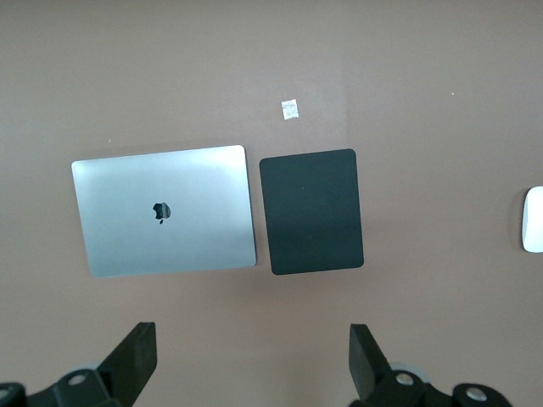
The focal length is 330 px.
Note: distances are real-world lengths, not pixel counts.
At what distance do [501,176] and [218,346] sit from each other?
0.57 m

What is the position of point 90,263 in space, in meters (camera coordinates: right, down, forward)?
(-0.330, 0.101, 0.587)

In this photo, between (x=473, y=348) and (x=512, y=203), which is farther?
(x=473, y=348)

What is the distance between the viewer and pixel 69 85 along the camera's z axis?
551mm

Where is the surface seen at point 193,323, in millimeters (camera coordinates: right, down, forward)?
(-150, 215, 605)

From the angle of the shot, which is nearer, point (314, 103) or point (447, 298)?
point (314, 103)

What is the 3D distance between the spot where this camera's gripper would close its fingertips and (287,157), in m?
0.42

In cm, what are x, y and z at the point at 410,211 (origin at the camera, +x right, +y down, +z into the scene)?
(23.1, 0.7, 55.6)

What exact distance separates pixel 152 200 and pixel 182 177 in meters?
0.07

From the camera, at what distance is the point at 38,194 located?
0.58m

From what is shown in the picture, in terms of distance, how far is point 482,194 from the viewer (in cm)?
54.7

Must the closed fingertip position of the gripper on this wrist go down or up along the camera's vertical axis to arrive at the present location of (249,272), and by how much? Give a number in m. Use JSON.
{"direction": "down", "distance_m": 0.054}

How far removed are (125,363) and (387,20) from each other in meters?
0.58

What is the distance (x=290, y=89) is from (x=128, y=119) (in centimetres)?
27.8

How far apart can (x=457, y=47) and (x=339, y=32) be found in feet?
0.61

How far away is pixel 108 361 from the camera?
116 mm

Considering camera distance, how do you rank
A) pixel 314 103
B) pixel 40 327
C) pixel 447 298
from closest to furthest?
1. pixel 314 103
2. pixel 447 298
3. pixel 40 327

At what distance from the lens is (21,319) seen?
620 mm

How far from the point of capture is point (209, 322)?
603mm

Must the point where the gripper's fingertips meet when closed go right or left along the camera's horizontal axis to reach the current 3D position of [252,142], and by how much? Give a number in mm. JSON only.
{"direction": "left", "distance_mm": 26}

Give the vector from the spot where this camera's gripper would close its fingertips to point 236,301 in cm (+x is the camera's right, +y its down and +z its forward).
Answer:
(-5.8, 10.8, 43.0)

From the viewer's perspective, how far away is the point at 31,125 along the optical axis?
0.56 m

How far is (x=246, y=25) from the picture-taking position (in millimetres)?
524

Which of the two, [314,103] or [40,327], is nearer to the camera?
[314,103]

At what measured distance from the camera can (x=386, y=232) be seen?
56.4cm

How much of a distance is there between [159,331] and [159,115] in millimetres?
392

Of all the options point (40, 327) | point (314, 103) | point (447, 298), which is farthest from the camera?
point (40, 327)
